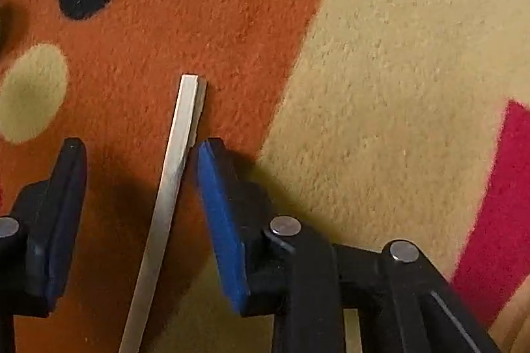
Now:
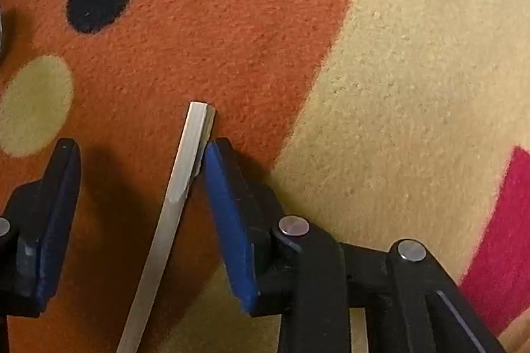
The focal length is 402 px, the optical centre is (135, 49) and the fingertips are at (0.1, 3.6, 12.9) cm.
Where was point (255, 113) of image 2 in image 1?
[246, 81]
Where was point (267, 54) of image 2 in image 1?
[254, 25]
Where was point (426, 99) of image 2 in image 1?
[414, 57]
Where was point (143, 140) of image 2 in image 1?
[139, 115]
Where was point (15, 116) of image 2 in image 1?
[14, 104]
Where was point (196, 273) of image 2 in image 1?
[193, 254]
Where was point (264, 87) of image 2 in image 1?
[253, 56]
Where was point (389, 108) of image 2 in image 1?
[378, 68]
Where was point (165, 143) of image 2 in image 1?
[160, 116]
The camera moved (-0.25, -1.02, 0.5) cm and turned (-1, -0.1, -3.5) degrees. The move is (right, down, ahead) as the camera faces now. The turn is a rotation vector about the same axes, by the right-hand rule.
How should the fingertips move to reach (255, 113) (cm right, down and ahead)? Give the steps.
In image 1: (246, 81)
Lens distortion: small
Corrected for the turn = (246, 81) rotated by (1, 0.1, 3.5) degrees = (245, 81)
Disparity in y = 81 - 113 = -32 px
Pixels from centre = 81 - 49 = 32 px
Depth = (focal length × move down - pixels from centre × move ahead) / disparity = (402 × (-1.02) - 32 × 0.5) / (-32) = (-410.04 - 16) / (-32) = -426.04 / (-32) = 13.3 cm
Right of the camera ≈ 4.1 cm
Down from the camera ≈ 2.2 cm
Offset = (right, down, depth) - fingertips = (4.1, 2.2, 13.3) - (0.1, 3.6, 12.9) = (4.0, -1.4, 0.4) cm
If I closed now, would that point be between the fingertips? maybe
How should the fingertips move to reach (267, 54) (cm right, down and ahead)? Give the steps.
In image 1: (254, 25)
Lens distortion: small
Corrected for the turn = (254, 25) rotated by (1, 0.1, 3.5) degrees = (256, 25)
Disparity in y = 25 - 54 = -29 px
Pixels from centre = 25 - 49 = -24 px
Depth = (focal length × move down - pixels from centre × move ahead) / disparity = (402 × (-1.02) - (-24) × 0.5) / (-29) = (-410.04 - (-12)) / (-29) = -398.04 / (-29) = 13.7 cm
Right of the camera ≈ 4.7 cm
Down from the camera ≈ 0.2 cm
Offset = (right, down, depth) - fingertips = (4.7, 0.2, 13.7) - (0.1, 3.6, 12.9) = (4.6, -3.4, 0.8) cm
If I closed now, would that point be between the fingertips? no
